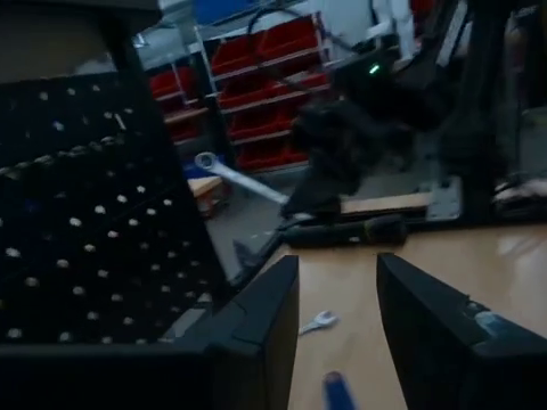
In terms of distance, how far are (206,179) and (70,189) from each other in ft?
3.62

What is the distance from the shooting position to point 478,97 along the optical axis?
508 millimetres

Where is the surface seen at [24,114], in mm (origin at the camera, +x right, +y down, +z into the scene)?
(-239, -87, 374)

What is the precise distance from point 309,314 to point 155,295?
200mm

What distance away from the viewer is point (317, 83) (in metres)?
3.34

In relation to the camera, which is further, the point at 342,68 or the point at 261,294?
the point at 342,68

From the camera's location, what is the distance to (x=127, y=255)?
17.68 inches

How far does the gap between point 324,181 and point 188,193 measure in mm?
223

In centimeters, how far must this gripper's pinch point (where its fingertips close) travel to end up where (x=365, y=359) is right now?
32.7

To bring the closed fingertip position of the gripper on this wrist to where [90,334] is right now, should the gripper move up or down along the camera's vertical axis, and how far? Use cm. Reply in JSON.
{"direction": "down", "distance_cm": 11.5}

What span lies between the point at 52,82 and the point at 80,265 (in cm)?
19.3

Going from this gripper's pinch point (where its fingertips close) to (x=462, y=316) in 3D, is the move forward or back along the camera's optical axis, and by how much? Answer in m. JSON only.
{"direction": "back", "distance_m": 0.043}

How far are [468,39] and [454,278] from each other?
0.34 meters

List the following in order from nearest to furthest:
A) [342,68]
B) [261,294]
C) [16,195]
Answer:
1. [261,294]
2. [16,195]
3. [342,68]

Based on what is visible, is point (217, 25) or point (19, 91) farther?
point (217, 25)

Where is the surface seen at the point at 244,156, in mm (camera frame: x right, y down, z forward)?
(-291, -502, 3871)

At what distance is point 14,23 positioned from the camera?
33.2 centimetres

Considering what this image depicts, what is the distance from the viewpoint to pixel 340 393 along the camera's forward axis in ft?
1.12

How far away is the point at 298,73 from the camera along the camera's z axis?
340.8 cm

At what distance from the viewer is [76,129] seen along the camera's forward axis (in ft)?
1.36

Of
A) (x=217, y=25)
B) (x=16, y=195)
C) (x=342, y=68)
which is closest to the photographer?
(x=16, y=195)

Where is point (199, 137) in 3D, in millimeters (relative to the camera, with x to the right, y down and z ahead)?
(-762, -713, 3960)

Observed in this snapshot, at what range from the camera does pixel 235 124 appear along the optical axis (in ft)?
12.47

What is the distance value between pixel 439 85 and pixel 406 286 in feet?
1.53

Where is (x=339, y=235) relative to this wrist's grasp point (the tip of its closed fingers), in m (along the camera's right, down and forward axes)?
(0.097, 0.033, 0.535)

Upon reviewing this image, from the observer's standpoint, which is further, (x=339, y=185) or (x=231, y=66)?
(x=231, y=66)

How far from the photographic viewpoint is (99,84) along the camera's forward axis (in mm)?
448
